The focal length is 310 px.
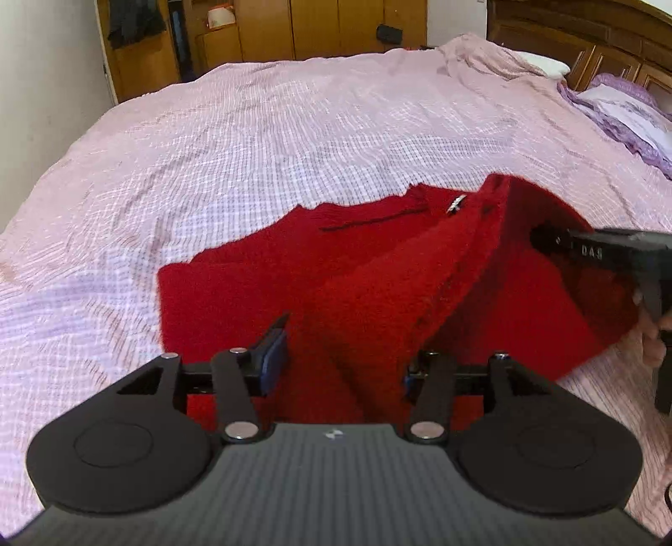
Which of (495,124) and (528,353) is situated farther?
(495,124)

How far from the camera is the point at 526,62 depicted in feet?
2.541

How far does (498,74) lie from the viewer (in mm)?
880

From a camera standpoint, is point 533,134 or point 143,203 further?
point 533,134

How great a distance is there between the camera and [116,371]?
20.0 cm

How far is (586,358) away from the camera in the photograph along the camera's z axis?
17.4cm

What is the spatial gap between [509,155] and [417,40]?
2.408m

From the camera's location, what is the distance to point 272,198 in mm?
355

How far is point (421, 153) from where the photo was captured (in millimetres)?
412

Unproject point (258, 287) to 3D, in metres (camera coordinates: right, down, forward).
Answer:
(-0.065, 0.015, 0.244)

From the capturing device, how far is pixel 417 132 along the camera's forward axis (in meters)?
0.463

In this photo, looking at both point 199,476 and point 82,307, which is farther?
point 82,307

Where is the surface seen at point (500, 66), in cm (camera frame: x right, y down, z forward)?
(58.0, -73.3, 85.8)

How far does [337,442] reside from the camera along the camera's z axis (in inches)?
2.28

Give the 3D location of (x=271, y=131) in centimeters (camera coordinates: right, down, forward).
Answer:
(-12.2, -24.1, 50.8)

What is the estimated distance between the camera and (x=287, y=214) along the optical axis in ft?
1.060

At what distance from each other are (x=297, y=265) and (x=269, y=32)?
2.429 m

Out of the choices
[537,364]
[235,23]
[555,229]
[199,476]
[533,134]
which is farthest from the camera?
[235,23]

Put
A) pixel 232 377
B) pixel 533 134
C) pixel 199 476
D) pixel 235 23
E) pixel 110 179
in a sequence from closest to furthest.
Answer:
pixel 199 476
pixel 232 377
pixel 110 179
pixel 533 134
pixel 235 23

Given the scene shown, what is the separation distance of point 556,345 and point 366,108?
552 mm

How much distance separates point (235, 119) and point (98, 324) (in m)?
0.504

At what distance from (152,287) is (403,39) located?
2.716 m

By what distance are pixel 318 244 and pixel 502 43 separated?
1.806 metres
